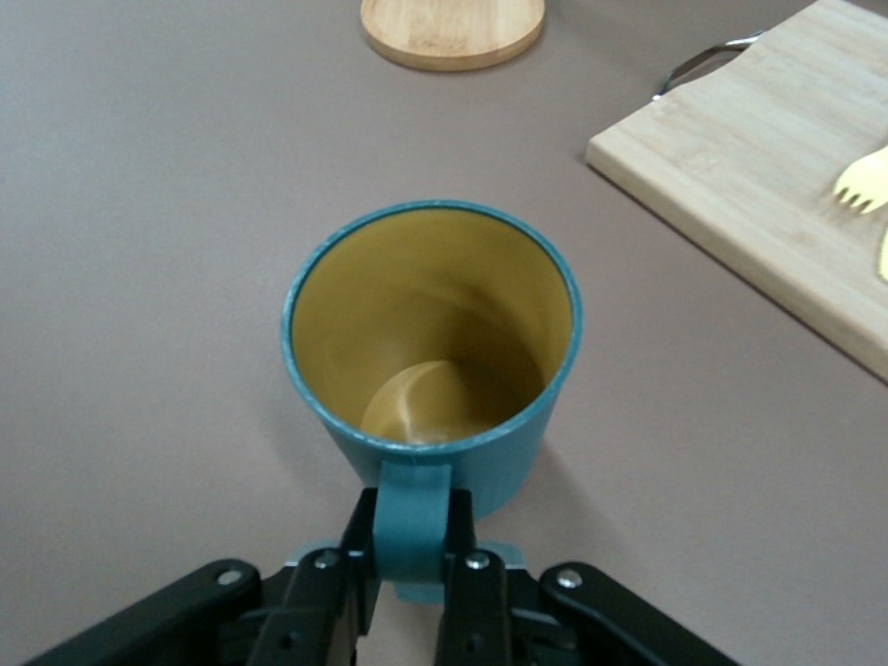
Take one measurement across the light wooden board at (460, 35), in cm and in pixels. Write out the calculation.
Actual size ≈ 12.3 cm
Opposite edges: (366, 35), (537, 35)
Apparent size = 537 - 366 = 171 px
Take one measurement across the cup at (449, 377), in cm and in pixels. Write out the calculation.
Actual size ≈ 7.3 cm
Opposite edges: (329, 431), (581, 319)
Apparent size = sqrt((581 - 329)^2 + (431 - 319)^2) = 276 px
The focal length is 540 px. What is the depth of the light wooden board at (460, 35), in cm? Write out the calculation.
Depth = focal length * actual size / apparent size = 540 * 12.3 / 171 = 38.8 cm
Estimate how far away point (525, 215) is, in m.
0.301
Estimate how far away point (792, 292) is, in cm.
25.5
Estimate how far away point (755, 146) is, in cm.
30.1
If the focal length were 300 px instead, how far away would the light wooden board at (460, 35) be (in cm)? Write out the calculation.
Depth = focal length * actual size / apparent size = 300 * 12.3 / 171 = 21.6 cm
